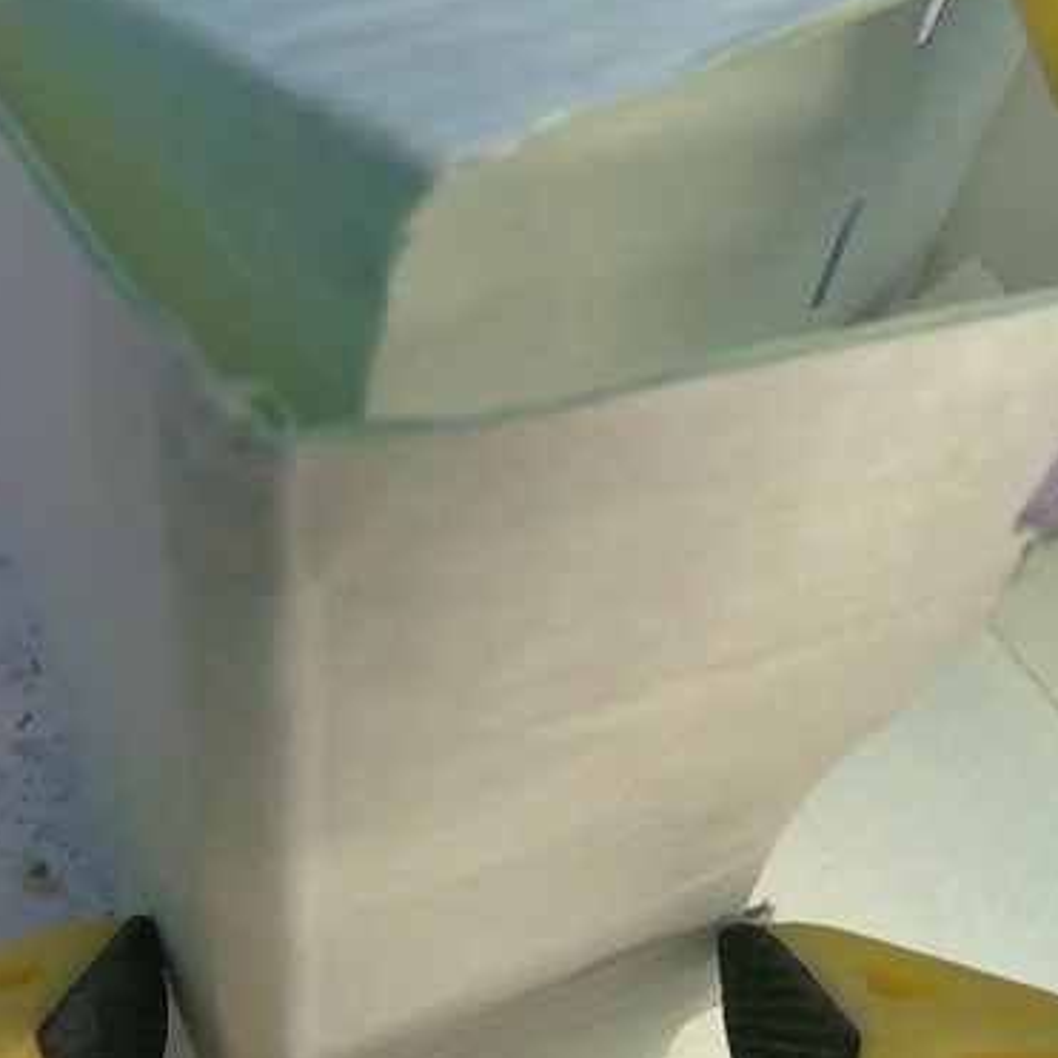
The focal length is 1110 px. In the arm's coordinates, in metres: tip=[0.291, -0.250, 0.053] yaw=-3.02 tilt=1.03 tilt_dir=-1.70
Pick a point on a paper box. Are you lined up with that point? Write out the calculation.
Paper box: pixel (463, 702)
Spot straight below the gripper: (448, 979)
Offset right in the picture: about -0.016 m
Offset up in the picture: about 0.007 m
Picture right, in the arm's axes = (cos(yaw), sin(yaw)) = (cos(-3.02), sin(-3.02)) = (-0.993, -0.121)
Picture up, in the arm's axes = (-sin(yaw), cos(yaw)) = (0.121, -0.993)
Move = offset right * picture right + offset up * picture up = -0.016 * (-0.993, -0.121) + 0.007 * (0.121, -0.993) = (0.017, -0.005) m
New position = tip + move = (0.291, -0.250) + (0.017, -0.005) = (0.308, -0.255) m
Length of the move = sqrt(0.017^2 + (-0.005)^2) = 0.018 m
Lined up (within 0.02 m)? 0.018 < 0.02, so yes
